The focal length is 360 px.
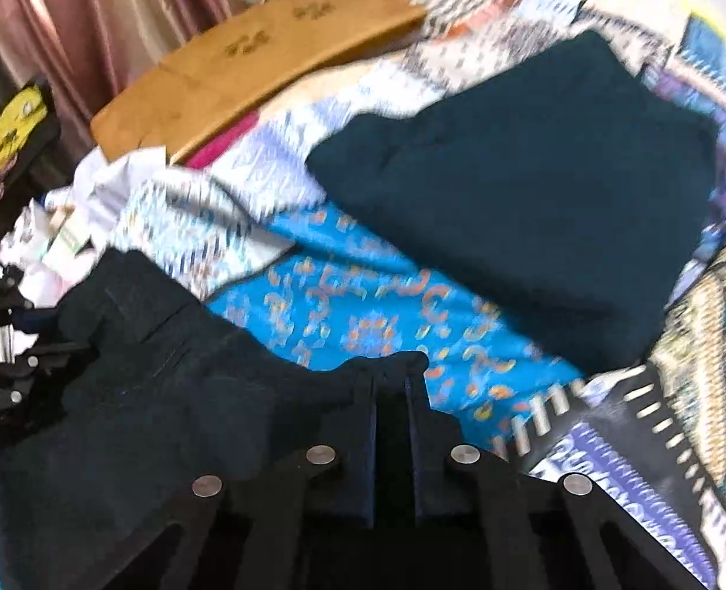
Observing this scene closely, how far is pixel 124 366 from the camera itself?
0.175 meters

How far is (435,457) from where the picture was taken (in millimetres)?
77

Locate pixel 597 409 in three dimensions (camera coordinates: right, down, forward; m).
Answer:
(0.086, 0.042, 0.109)

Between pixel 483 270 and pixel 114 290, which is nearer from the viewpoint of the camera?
pixel 483 270

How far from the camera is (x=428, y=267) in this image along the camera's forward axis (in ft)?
0.635

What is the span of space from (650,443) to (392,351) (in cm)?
13.0

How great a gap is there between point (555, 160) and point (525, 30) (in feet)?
0.775

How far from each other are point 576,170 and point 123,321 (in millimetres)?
296

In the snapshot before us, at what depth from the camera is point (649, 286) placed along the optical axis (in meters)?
0.130

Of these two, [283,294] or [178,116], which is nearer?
[283,294]

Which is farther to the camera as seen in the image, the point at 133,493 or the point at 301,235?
the point at 301,235

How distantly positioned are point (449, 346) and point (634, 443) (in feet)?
0.336

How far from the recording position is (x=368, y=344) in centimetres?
19.1

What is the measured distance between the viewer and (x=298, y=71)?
0.359 meters

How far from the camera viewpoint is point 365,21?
410mm

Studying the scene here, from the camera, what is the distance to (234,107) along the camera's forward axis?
0.343 meters

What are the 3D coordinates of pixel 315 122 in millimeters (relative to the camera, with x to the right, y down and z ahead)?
(-38, -131, 254)

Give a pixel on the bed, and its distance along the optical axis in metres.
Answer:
[373, 312], 0.198 metres
